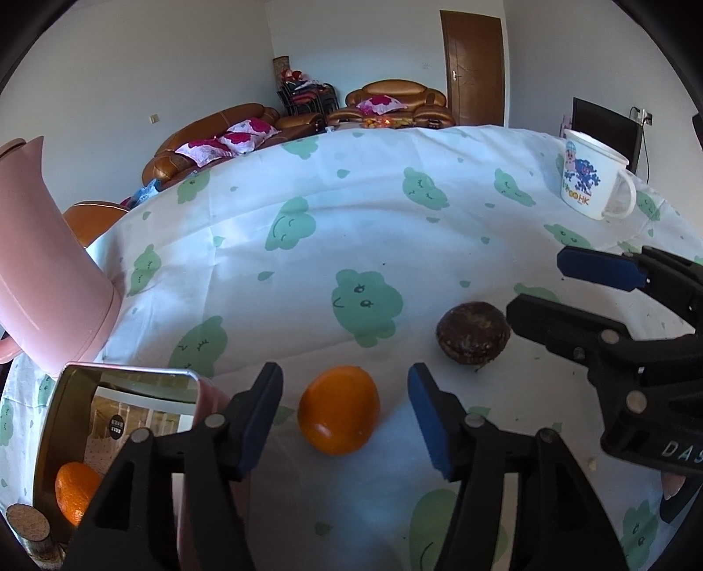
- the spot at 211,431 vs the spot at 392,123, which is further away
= spot at 392,123
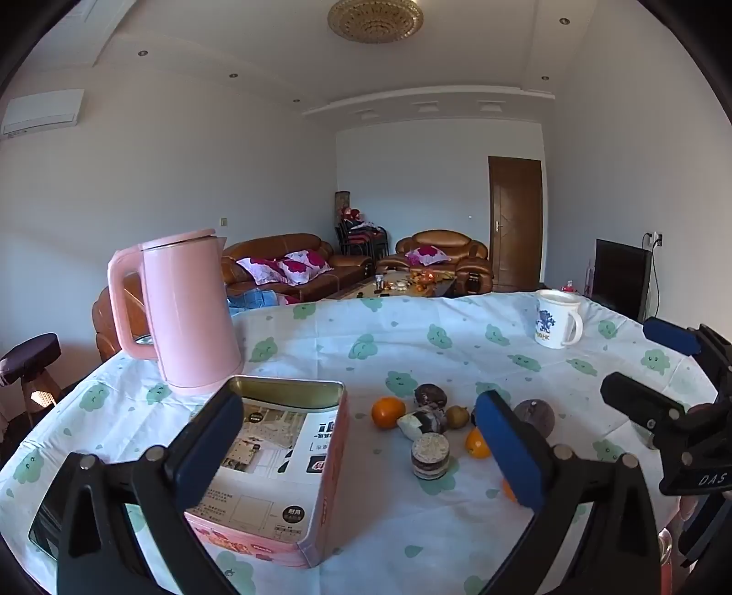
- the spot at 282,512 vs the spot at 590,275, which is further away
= spot at 590,275
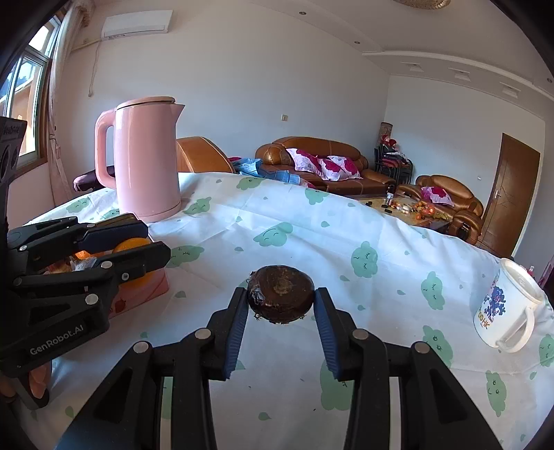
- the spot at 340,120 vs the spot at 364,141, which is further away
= spot at 364,141
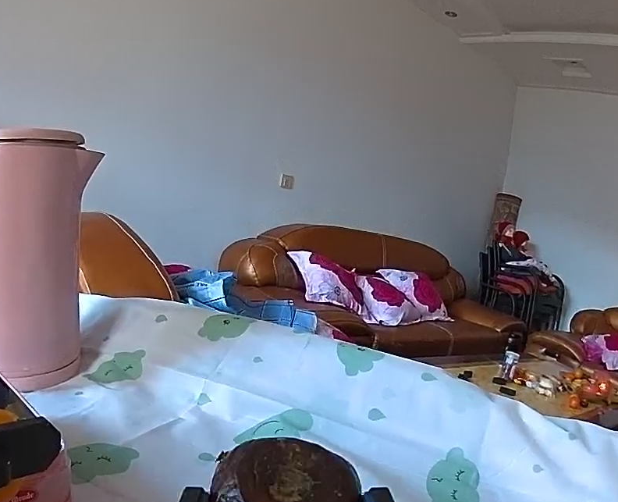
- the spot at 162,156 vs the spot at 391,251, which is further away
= spot at 391,251
